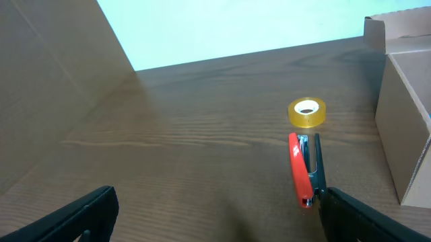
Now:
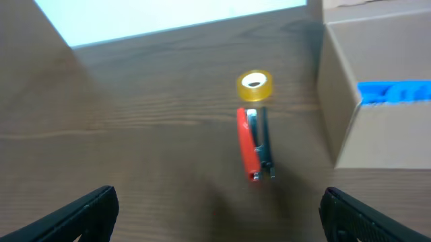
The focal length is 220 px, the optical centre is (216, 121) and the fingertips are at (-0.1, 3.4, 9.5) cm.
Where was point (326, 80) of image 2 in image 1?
[388, 110]
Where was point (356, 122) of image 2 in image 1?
[427, 155]
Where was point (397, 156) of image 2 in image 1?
out of view
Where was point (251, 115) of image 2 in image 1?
[303, 141]
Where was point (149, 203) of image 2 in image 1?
[198, 216]
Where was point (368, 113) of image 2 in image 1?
out of view
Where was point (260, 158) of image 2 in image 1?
[313, 185]
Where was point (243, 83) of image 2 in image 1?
[295, 109]
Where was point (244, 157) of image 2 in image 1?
[296, 182]
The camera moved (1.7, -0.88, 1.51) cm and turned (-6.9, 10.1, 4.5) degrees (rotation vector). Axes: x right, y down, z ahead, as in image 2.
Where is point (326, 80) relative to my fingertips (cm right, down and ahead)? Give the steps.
Same point in image 1: (388, 110)
Lens distortion: small
Corrected for the turn = (388, 110) rotated by (6.9, -10.1, -4.5) degrees = (332, 75)
Disparity in x = 332 - 326 = 6 px, too small to triangulate
Estimated depth: about 25.5 cm
Right of the camera: about 12.9 cm
Down from the camera: about -4.8 cm
From the fingertips = (right, down, depth) - fingertips = (12.9, -4.8, 25.5) - (-0.1, 3.4, 9.5) = (13.0, -8.2, 16.0) cm
Is that point where the fingertips would close? no
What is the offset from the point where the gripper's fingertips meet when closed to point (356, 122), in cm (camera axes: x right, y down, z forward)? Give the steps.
Same point in image 1: (427, 155)
Lens distortion: small
Corrected for the turn = (427, 155) rotated by (6.9, -10.1, -4.5) degrees = (362, 113)
Disparity in y = 113 - 122 = -9 px, too small to triangulate
Estimated depth: about 18.3 cm
Right of the camera: about 11.8 cm
Down from the camera: about 0.1 cm
From the fingertips = (right, down, depth) - fingertips = (11.8, 0.1, 18.3) - (-0.1, 3.4, 9.5) = (11.9, -3.3, 8.8) cm
Is that point where the fingertips would close? no
